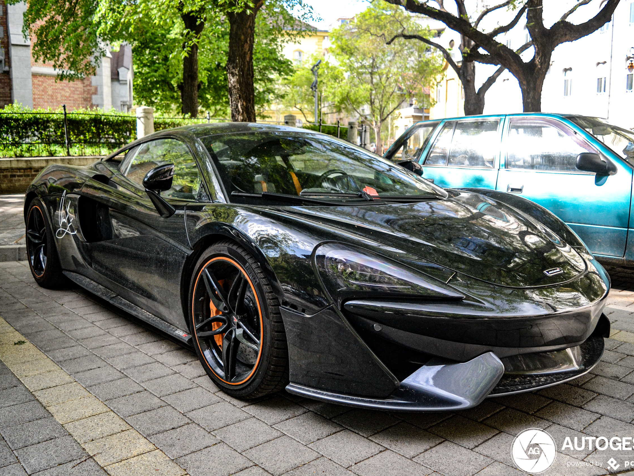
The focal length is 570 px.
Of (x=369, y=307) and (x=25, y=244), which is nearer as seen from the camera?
(x=369, y=307)

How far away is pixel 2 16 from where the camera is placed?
77.6ft

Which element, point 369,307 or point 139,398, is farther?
point 139,398

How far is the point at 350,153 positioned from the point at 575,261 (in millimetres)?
1588

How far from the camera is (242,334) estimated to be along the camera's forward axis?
9.29ft

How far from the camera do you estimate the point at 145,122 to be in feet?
49.5

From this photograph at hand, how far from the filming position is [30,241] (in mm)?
5223

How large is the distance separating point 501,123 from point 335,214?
3.69 meters

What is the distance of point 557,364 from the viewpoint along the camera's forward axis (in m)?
2.51

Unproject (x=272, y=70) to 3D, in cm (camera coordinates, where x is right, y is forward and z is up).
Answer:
(-242, 3136, 913)

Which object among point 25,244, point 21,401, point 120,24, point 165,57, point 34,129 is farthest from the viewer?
point 165,57

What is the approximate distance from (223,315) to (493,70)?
142 ft

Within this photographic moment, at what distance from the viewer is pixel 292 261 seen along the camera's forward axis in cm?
254

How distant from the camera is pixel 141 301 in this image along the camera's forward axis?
3582mm

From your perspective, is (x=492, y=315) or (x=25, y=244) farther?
(x=25, y=244)

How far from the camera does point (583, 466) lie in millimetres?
2243

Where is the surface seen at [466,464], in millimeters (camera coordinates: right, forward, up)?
(593, 2269, -897)

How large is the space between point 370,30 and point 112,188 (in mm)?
27642

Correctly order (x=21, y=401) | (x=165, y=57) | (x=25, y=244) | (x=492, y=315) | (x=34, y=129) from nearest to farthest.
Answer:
(x=492, y=315), (x=21, y=401), (x=25, y=244), (x=34, y=129), (x=165, y=57)

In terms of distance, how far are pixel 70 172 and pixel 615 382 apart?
4155mm

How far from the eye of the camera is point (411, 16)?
29824 millimetres

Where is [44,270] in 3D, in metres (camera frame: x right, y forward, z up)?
(-2.35, 4.98, -0.28)

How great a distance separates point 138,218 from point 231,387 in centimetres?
131
